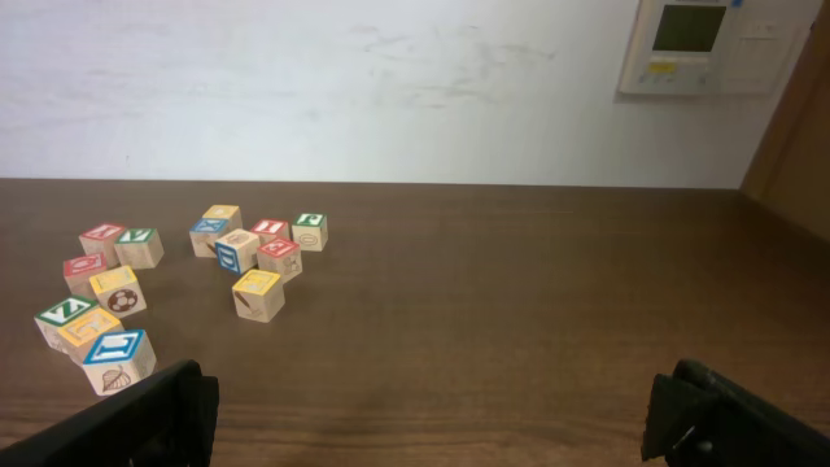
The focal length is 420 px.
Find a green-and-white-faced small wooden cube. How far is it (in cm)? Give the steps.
Pixel: (309, 228)
Opposite edges: (309, 213), (309, 249)
Size in pixels = 249 - 213 = 36 px
Real size ~ 4.0 cm
Depth = focal length * real size / size in pixels = 420 * 4.0 / 36 = 46.7 cm
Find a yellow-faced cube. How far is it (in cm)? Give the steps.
Pixel: (257, 289)
Opposite edges: (253, 270), (264, 322)
Size in pixels = sqrt((264 - 253)**2 + (322 - 270)**2) = 53 px
Real size ~ 4.6 cm
Depth = focal length * real size / size in pixels = 420 * 4.6 / 53 = 36.5 cm
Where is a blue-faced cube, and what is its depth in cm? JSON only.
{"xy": [119, 362], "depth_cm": 27.7}
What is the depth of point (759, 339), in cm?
36.5
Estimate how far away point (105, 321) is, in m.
0.310
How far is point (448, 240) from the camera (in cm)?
49.2
